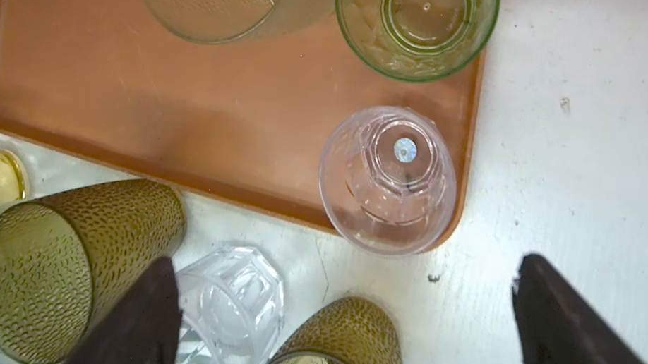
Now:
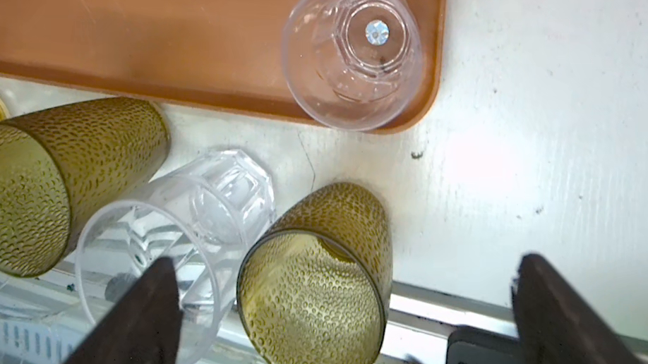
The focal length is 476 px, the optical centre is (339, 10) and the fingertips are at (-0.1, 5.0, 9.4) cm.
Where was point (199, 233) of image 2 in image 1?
[204, 332]
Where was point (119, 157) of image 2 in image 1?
[141, 247]
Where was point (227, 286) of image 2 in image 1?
out of view
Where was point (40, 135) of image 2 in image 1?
[74, 220]
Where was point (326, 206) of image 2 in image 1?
[344, 327]
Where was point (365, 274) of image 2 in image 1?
out of view
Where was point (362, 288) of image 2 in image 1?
out of view
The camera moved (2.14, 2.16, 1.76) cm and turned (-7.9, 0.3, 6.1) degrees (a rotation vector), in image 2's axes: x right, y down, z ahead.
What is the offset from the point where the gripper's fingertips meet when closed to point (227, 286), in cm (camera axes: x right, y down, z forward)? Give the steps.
Same point in image 1: out of view, so can't triangulate
Estimated depth ≈ 22.8 cm
Right of the camera ≈ -5.3 cm
Down from the camera ≈ 12.4 cm
Offset = (right, down, depth) - fingertips = (-5.3, 12.4, 22.8) - (-0.1, 5.0, 9.4) = (-5.2, 7.4, 13.4) cm
Between the fingers? no
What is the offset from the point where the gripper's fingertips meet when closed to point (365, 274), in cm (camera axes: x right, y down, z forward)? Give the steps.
Same point in image 1: out of view, so can't triangulate
Estimated depth ≈ 20.8 cm
Right of the camera ≈ 1.2 cm
Down from the camera ≈ 10.8 cm
Offset = (right, down, depth) - fingertips = (1.2, 10.8, 20.8) - (-0.1, 5.0, 9.4) = (1.3, 5.8, 11.4) cm
Between the fingers? no
